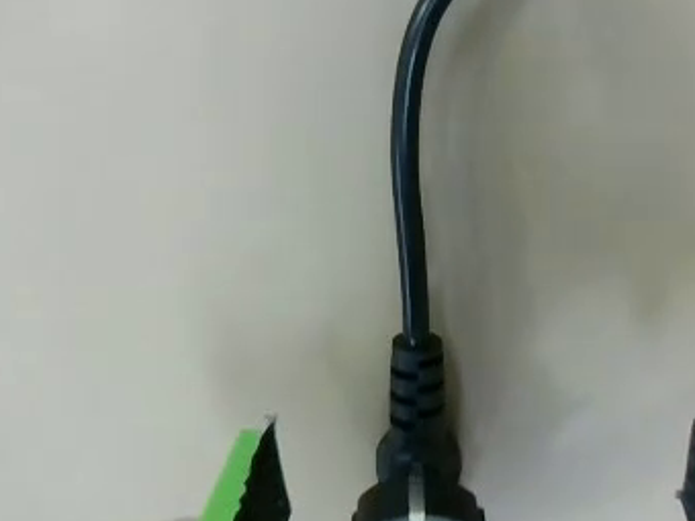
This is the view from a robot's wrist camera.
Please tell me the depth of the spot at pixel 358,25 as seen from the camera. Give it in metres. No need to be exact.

0.17 metres

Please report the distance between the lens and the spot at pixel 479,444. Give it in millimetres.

202 millimetres

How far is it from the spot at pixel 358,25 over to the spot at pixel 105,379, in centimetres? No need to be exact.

13 centimetres

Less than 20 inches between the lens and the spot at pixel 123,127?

yep

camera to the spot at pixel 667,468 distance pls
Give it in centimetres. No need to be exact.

19 centimetres

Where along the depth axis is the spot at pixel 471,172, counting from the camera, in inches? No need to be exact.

7 inches

